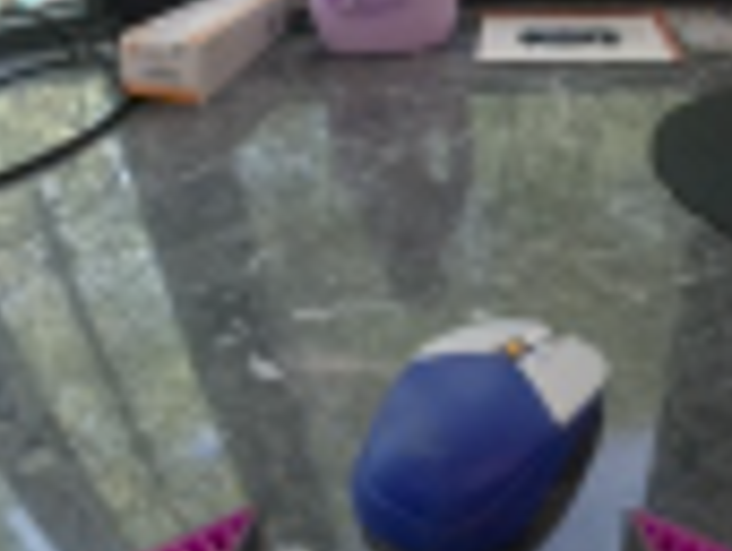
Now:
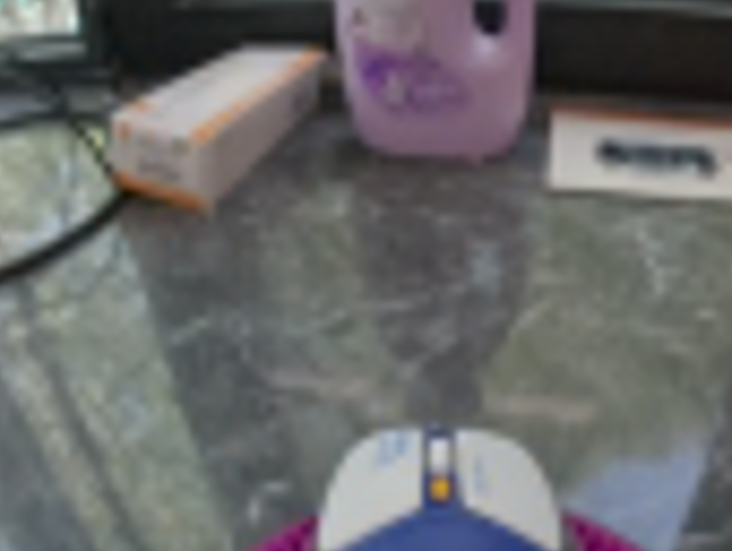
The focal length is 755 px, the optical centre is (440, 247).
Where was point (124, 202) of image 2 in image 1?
[131, 107]
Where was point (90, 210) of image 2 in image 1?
[102, 115]
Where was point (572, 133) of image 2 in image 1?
[499, 27]
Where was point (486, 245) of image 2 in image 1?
[428, 100]
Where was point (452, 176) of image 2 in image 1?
[400, 63]
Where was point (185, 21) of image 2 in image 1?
out of view
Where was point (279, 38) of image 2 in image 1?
out of view
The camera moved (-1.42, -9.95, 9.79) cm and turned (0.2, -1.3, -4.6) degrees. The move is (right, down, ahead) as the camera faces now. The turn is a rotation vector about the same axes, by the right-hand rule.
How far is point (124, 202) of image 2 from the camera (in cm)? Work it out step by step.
Match in image 1: (131, 107)
Lens distortion: too large to triangulate
Depth ≈ 47.7 cm
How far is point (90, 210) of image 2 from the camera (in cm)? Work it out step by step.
Match in image 1: (102, 115)
Lens distortion: too large to triangulate
Depth ≈ 47.1 cm
